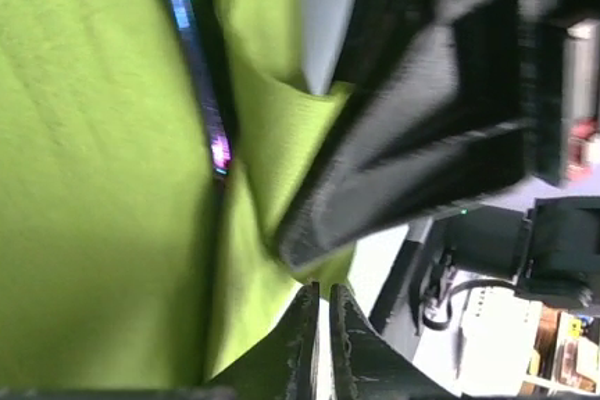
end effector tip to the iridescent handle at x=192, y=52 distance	71 millimetres
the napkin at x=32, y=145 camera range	91 millimetres
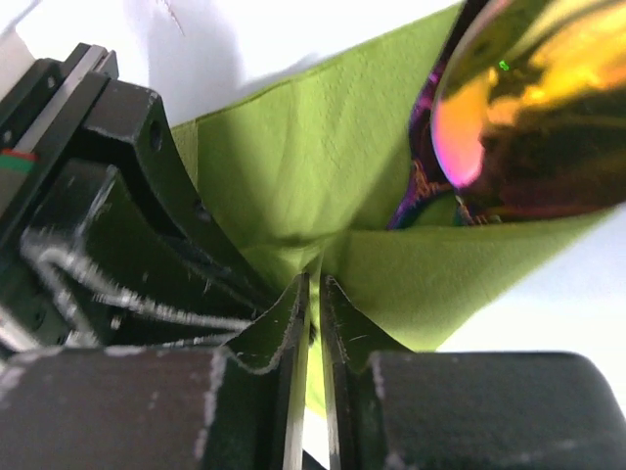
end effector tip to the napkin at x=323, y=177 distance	46 millimetres
